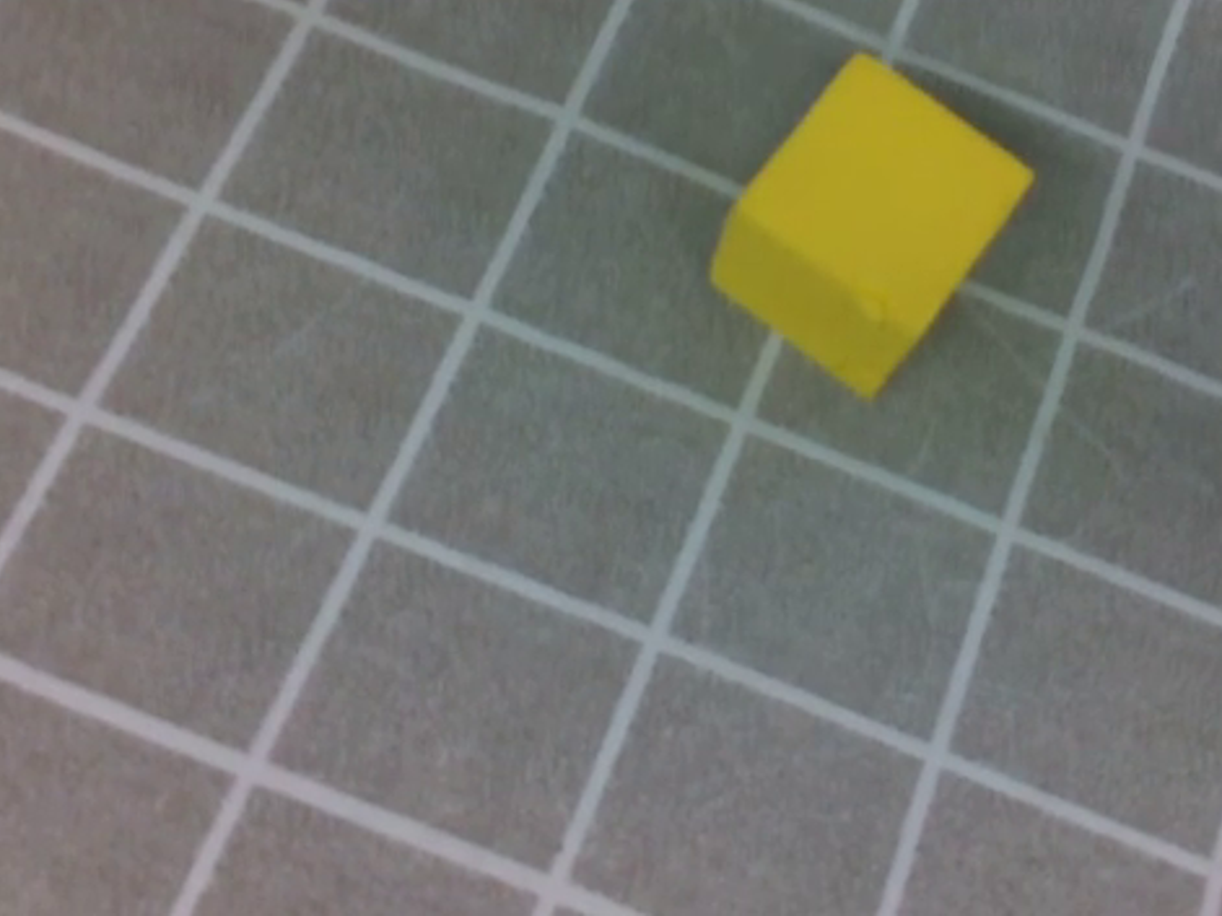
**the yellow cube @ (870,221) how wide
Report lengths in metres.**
0.034 metres

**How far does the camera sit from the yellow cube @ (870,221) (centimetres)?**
23.3 centimetres

